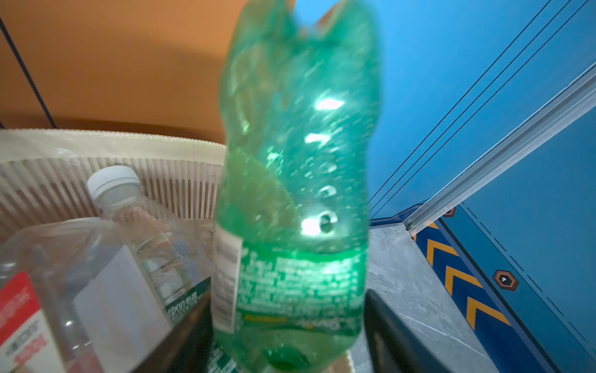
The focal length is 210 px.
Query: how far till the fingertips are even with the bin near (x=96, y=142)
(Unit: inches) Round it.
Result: About 4 in
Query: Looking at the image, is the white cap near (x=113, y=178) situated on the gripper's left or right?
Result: Left
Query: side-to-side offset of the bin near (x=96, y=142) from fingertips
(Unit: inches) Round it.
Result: 6 in to the left
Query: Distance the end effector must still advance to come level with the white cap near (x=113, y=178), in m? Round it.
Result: About 0.09 m
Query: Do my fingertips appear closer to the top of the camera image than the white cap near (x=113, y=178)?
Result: No
